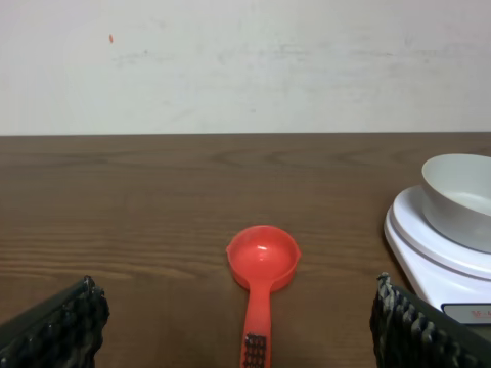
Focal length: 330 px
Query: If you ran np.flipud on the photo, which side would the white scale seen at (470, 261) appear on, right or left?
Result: Right
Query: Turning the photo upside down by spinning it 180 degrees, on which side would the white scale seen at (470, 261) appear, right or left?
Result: Left
